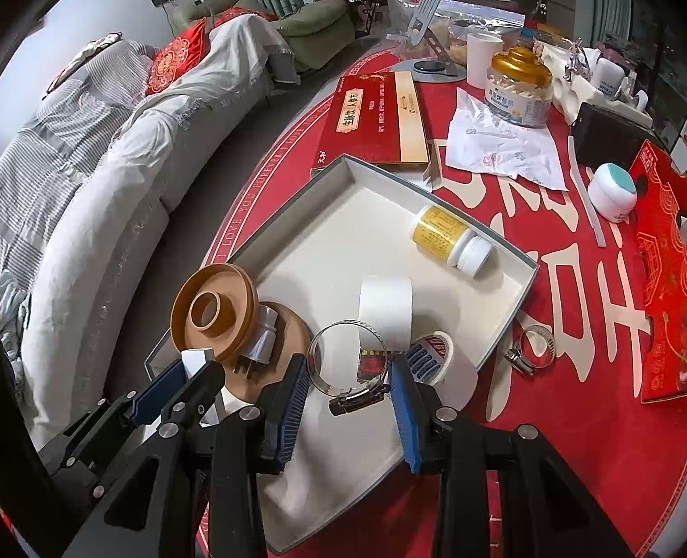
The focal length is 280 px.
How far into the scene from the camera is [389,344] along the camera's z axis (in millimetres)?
155

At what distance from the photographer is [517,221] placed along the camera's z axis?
0.22 m

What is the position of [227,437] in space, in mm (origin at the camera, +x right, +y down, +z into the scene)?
(-33, 44, 63)

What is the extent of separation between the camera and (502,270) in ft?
0.66

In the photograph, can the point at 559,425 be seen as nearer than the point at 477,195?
Yes

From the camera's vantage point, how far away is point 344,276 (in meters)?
0.23

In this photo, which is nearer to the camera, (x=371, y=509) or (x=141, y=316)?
(x=371, y=509)

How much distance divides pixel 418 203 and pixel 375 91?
9.52 inches

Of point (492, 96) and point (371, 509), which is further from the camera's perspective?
point (492, 96)

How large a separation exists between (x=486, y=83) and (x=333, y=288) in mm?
361

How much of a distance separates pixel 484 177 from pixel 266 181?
256 mm

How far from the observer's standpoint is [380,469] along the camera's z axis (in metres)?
0.16

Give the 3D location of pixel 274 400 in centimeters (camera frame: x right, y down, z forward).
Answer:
(-2.4, 4.1, 8.5)

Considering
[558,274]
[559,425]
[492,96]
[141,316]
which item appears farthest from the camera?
[141,316]

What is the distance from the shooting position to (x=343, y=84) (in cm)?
37.2

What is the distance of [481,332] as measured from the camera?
18.7 cm

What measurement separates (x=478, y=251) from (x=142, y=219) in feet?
2.92

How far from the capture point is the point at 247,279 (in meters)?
0.19

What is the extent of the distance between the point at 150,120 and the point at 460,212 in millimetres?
1003

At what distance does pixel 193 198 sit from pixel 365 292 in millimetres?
1153

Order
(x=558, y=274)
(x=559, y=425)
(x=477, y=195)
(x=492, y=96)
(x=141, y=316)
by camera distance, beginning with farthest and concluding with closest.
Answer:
1. (x=141, y=316)
2. (x=492, y=96)
3. (x=477, y=195)
4. (x=558, y=274)
5. (x=559, y=425)

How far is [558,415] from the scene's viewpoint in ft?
0.47

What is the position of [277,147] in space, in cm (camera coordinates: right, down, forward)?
(-9.5, -18.8, 35.4)
